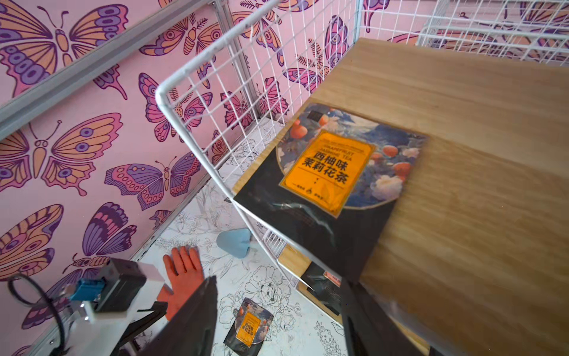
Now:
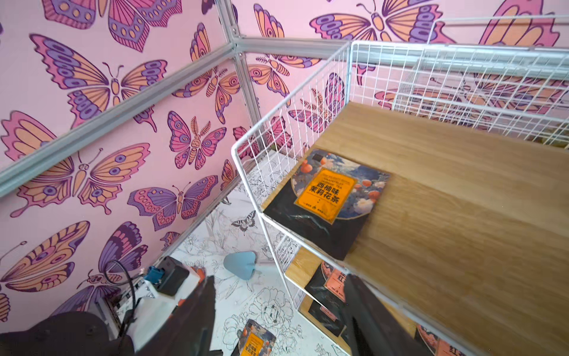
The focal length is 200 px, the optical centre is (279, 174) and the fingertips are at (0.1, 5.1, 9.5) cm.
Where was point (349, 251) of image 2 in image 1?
[367, 263]
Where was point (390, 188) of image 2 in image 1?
[425, 157]
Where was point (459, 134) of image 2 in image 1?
[525, 72]
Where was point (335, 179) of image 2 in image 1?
[340, 146]
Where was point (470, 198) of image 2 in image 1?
[557, 169]
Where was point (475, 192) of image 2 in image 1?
[562, 159]
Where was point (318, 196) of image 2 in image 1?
[316, 174]
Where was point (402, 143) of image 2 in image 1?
[440, 89]
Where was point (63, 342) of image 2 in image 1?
out of view
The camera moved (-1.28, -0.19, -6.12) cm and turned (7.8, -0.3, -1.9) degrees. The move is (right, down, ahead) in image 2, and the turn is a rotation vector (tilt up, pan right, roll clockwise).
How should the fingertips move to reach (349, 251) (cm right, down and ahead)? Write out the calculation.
In image 1: (367, 263)
Lens distortion: small
With the camera's turn undone = (367, 263) rotated by (-7.8, 0.3, 1.9) degrees = (371, 301)
Shift in y = 301 − 251 = 50 px
Pixels from centre = 301 − 174 = 127 px
Depth = (focal length × move down − pixels from centre × move ahead) / shift = (200 × (-0.19) − 127 × (-6.12)) / 50 = (-38 − (-777.24)) / 50 = 739.24 / 50 = 14.8 cm
Right of the camera ≈ 5.2 cm
Down from the camera ≈ 5.3 cm
Offset = (right, down, depth) − fingertips = (5.2, 5.3, 14.8) − (0.1, 5.1, 9.5) = (5.1, 0.2, 5.3) cm
Would closing now pinch that exact spot? no
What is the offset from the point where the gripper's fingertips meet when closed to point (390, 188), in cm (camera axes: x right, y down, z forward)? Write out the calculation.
In image 1: (425, 157)
Lens distortion: small
With the camera's turn undone = (425, 157) rotated by (-7.8, 0.3, 1.9) degrees = (427, 189)
Shift in x = 427 − 390 = 37 px
Pixels from centre = 427 − 279 = 148 px
Depth = (focal length × move right − pixels from centre × move ahead) / shift = (200 × (-1.28) − 148 × (-6.12)) / 37 = (-256 − (-905.76)) / 37 = 649.76 / 37 = 17.6 cm
Right of the camera = (x − centre x) × depth / focal length = (390 − 279) × 17.6 / 200 = 9.8 cm
Down from the camera = (y − centre y) × depth / focal length = (188 − 174) × 17.6 / 200 = 1.2 cm
Offset = (right, down, depth) − fingertips = (9.8, 1.2, 17.6) − (0.1, 5.1, 9.5) = (9.7, -3.9, 8.1) cm
Would closing now pinch that exact spot? no
